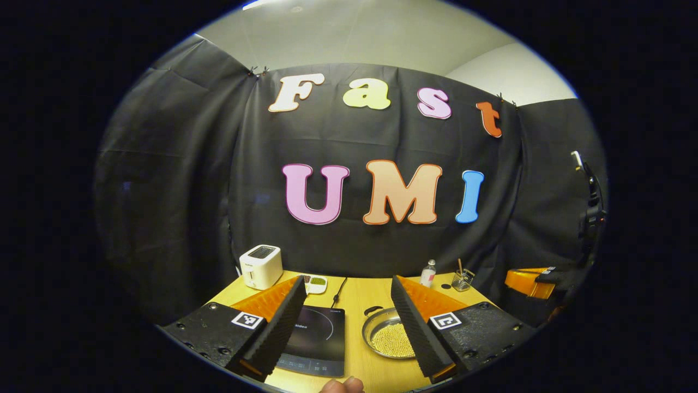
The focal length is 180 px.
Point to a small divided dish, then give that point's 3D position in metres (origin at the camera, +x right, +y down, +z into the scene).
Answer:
[316, 283], at (-0.143, 0.413, 0.680)

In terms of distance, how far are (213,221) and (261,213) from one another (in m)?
0.27

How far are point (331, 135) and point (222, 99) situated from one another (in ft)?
2.11

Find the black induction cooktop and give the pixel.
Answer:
[316,338]

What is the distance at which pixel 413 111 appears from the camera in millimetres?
654

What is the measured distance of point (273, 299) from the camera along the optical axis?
95mm

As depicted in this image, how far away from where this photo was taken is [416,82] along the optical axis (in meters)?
0.63

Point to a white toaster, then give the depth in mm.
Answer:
(260, 265), 552 mm

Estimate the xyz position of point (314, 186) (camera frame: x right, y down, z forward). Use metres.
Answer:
(-0.142, -0.065, 0.711)

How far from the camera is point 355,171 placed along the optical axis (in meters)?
0.69

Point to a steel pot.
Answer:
(385, 340)

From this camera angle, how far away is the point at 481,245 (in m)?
0.74

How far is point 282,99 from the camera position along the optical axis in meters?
0.67

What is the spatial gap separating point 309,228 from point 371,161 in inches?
16.31

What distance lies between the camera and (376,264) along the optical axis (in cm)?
75.1

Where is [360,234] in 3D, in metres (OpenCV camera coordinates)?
(0.047, 0.166, 0.732)

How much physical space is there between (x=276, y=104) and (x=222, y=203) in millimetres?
615

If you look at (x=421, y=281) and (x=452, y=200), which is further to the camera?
(x=452, y=200)

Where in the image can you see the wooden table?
(356,298)

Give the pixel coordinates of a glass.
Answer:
(462, 280)

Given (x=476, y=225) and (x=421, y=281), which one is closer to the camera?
(x=421, y=281)

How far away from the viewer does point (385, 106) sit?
659 mm
